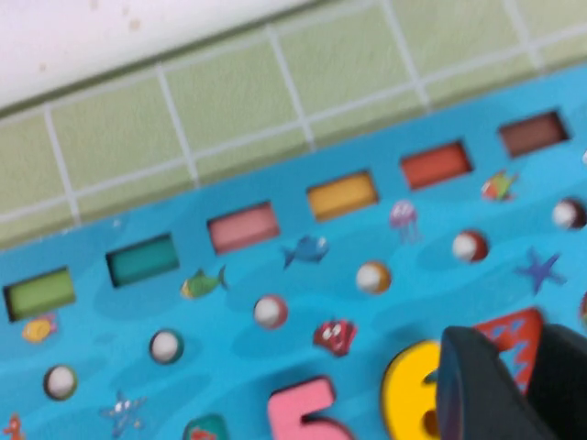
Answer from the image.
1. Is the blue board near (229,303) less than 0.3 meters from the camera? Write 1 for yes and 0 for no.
1
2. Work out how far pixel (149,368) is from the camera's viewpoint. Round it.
approximately 0.22 meters
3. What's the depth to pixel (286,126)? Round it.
approximately 0.25 meters
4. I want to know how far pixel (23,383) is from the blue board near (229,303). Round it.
approximately 0.09 meters
